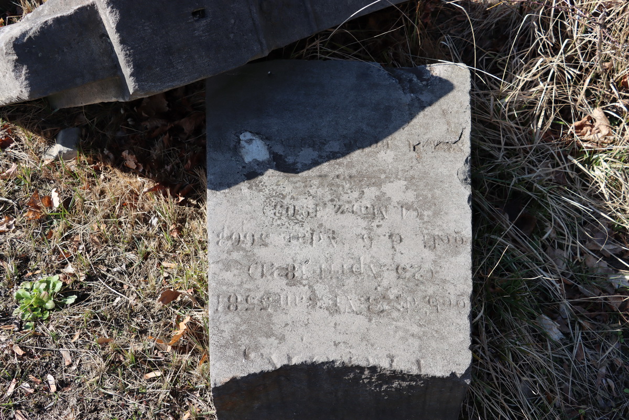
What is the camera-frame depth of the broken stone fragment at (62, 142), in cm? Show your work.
Edge pixels: (43, 155), (77, 154)
Real size across the view ≈ 20.3 cm
Apparent size = √((77 − 43)² + (155 − 154)²) = 34 px
Focal length ≈ 510 px
Depth = focal length × real size / apparent size = 510 × 20.3 / 34 = 304.5 cm
